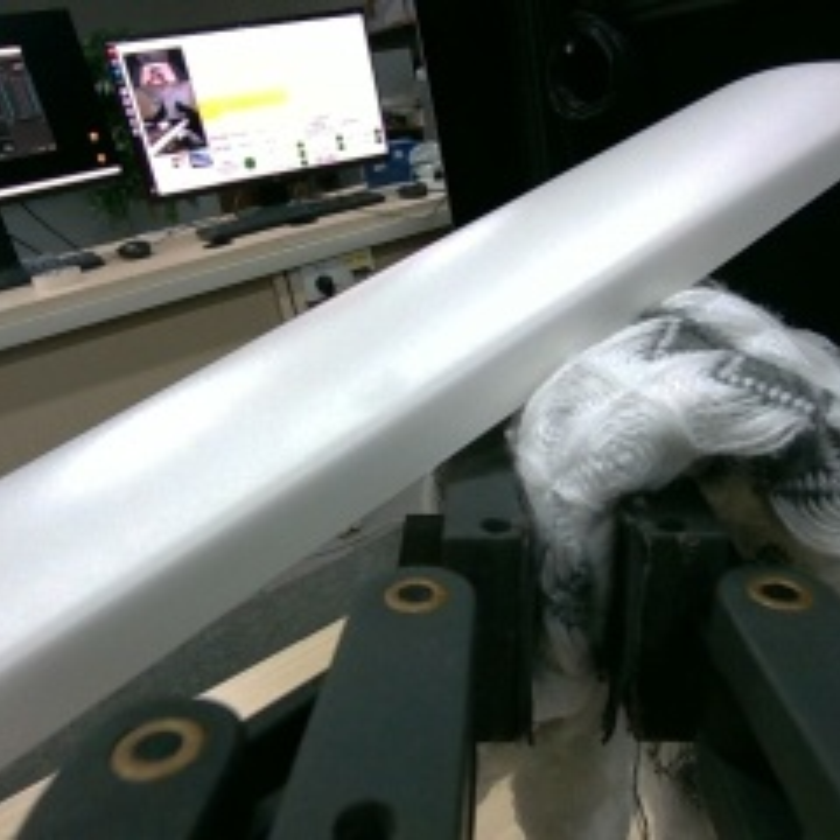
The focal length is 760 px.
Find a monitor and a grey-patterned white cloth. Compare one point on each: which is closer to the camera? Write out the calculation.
Monitor: pixel (250, 99), depth ~ 181.2 cm
Grey-patterned white cloth: pixel (715, 393), depth ~ 8.2 cm
Compare the depths: 8.2 < 181.2
Closer to the camera: grey-patterned white cloth
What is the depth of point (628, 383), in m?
0.086
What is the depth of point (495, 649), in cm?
7.9
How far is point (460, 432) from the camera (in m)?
0.093
